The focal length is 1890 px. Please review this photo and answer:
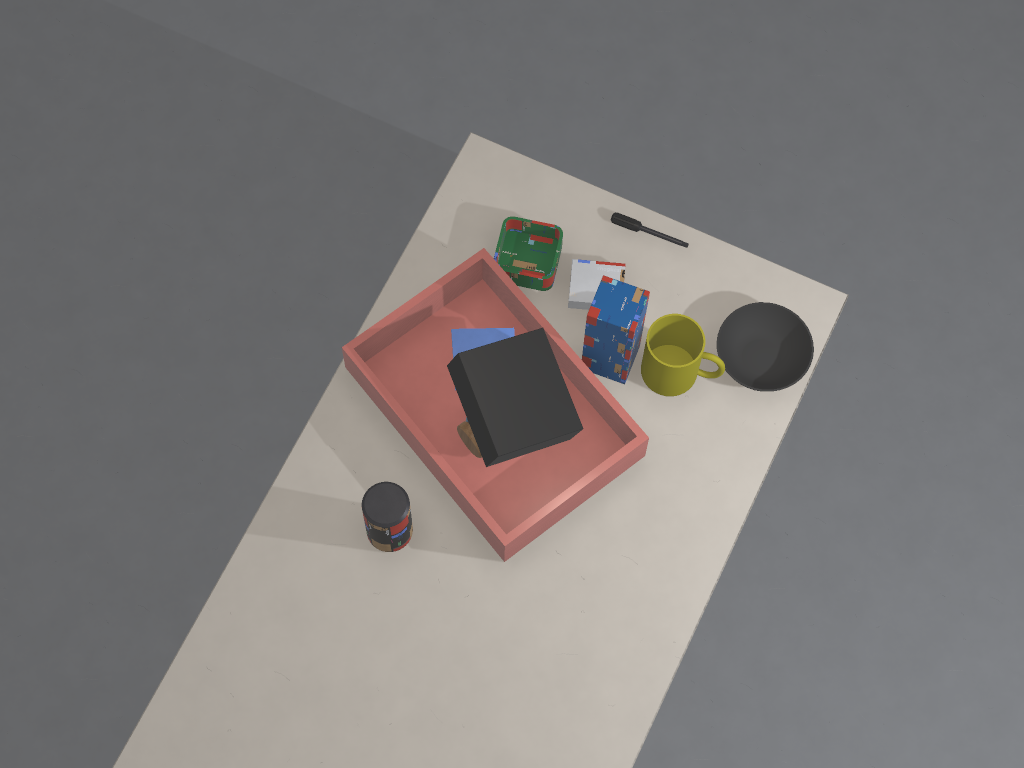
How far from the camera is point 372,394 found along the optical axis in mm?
2740

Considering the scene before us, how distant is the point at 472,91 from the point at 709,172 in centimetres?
49.9

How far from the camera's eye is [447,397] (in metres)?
2.769

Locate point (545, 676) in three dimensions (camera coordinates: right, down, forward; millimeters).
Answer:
(46, 405, 2616)

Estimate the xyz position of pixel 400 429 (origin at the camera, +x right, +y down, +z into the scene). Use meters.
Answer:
(-0.161, 0.066, 2.724)

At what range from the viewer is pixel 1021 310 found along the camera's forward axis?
11.796ft

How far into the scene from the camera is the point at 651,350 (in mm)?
2799

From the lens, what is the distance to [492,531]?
2618 millimetres

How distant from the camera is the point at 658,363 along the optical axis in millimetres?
2684

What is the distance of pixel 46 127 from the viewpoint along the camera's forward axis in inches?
146.50

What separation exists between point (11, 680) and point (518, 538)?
1154 millimetres

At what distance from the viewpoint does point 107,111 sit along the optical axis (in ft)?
12.259

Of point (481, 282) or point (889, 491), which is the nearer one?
point (481, 282)

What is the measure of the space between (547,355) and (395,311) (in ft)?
0.787

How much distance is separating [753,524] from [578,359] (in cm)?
84.0

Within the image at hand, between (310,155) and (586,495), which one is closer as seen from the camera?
(586,495)

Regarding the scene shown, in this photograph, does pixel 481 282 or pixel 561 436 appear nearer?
pixel 561 436
